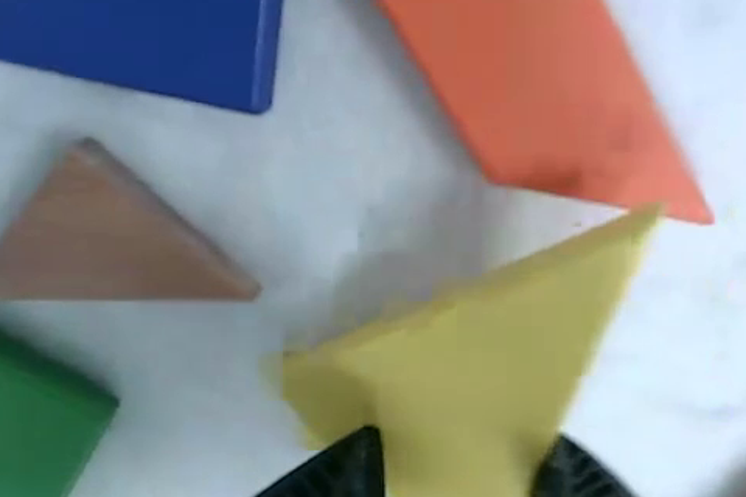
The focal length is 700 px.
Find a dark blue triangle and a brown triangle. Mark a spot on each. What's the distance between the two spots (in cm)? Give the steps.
Dark blue triangle: at (145, 25), depth: about 7.6 cm
Brown triangle: at (98, 235), depth: about 9.4 cm
Offset in the image plane: about 2.4 cm
Depth offset = 9.4 - 7.6 = 1.8 cm
Total distance = sqrt(offset in the image plane^2 + depth offset^2) = sqrt(2.4^2 + 1.8^2) = 3.0 cm
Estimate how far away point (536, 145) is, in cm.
8.7
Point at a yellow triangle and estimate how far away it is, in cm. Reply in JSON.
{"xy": [485, 367], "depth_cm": 8.5}
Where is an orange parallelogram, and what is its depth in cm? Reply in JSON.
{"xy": [538, 78], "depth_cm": 8.3}
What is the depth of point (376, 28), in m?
0.081
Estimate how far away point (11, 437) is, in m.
0.106
